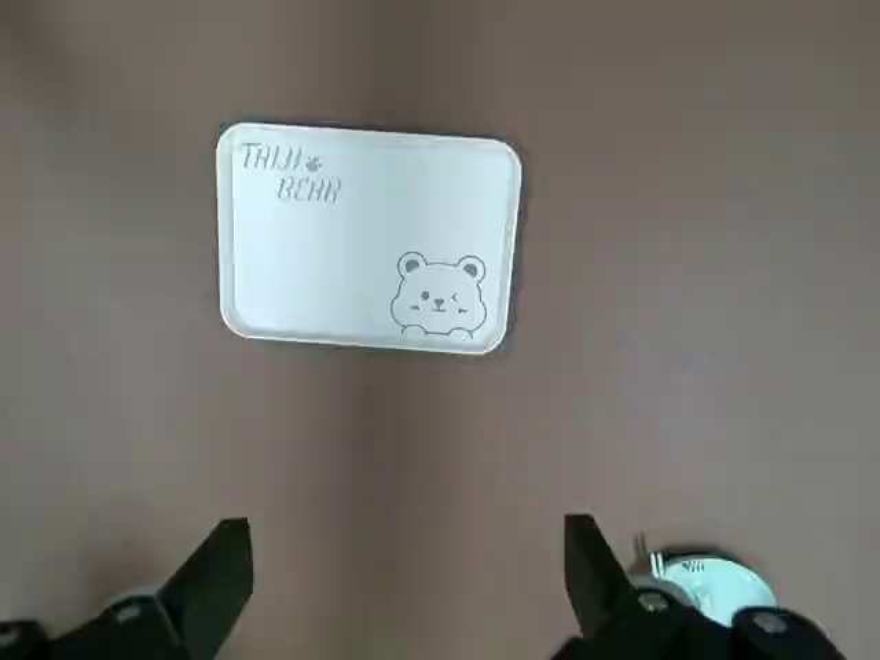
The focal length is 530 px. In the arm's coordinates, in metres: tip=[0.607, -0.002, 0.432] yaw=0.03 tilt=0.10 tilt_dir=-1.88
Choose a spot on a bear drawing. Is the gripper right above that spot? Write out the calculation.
Bear drawing: at (437, 301)
Where the gripper would land: (448, 299)
Error right in the picture ≈ -0.011 m
Error up in the picture ≈ -0.003 m
Picture right, in the arm's axes = (cos(yaw), sin(yaw)) = (cos(0.03), sin(0.03)) = (1.000, 0.030)
Picture up, in the arm's axes = (-sin(yaw), cos(yaw)) = (-0.030, 1.000)
Move = error right × picture right + error up × picture up = -0.011 × (1.000, 0.030) + (-0.003) × (-0.030, 1.000) = (-0.011, -0.003) m
New position = tip + move = (0.607, -0.002) + (-0.011, -0.003) = (0.596, -0.005) m
Length of the move = √((-0.011)² + (-0.003)²) = 0.011 m
Lined up (within 0.02 m)? 0.011 < 0.02, so yes
